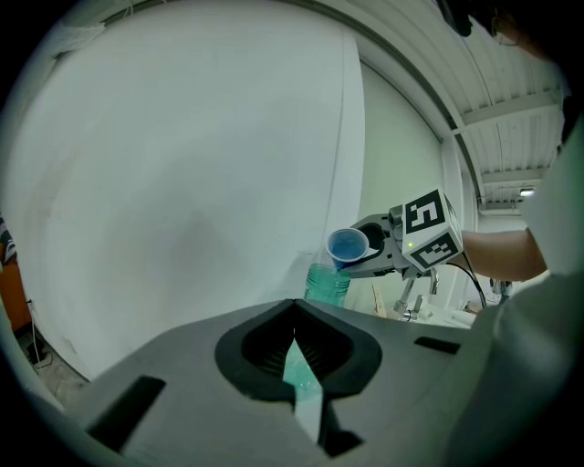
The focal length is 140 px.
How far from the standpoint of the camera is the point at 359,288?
19.46 inches

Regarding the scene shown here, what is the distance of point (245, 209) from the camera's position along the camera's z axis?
0.861ft

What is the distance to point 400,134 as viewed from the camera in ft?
2.041

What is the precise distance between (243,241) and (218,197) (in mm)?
100

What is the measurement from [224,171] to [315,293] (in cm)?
27.5

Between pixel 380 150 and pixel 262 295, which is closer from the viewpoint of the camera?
pixel 262 295

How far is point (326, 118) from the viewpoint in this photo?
0.306 metres

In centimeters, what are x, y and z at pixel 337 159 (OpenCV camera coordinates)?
(11.4, -18.8, 31.9)

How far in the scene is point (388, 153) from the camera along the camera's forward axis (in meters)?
0.565

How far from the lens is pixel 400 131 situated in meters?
0.625

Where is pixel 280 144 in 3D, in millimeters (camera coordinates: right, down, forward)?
(-26, -196, 276)

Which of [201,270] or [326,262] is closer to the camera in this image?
[201,270]

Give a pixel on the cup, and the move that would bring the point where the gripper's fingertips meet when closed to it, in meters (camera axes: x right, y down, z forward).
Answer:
(348, 245), offset (0.103, -0.027, 0.154)

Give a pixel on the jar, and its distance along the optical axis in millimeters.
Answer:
[327, 285], 176 millimeters

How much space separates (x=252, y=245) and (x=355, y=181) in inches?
12.07

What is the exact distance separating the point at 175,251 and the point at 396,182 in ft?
2.921

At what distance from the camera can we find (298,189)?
293mm

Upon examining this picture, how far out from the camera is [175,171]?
0.216m

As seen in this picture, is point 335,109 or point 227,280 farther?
point 335,109
